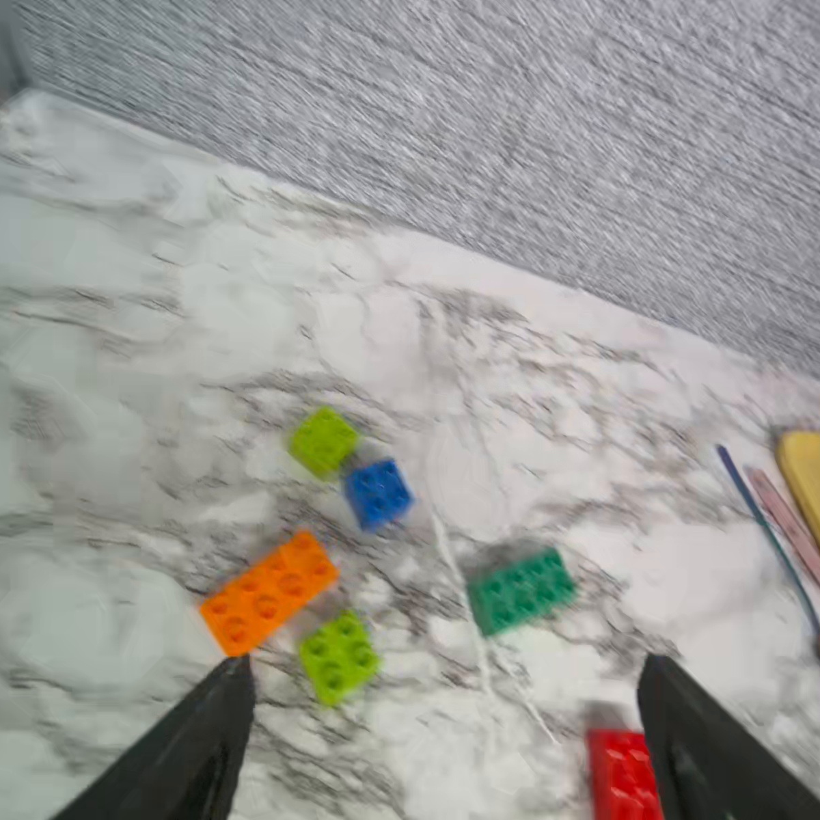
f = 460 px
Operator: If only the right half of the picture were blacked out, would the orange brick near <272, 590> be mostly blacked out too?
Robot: no
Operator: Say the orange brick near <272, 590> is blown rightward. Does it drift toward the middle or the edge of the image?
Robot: the middle
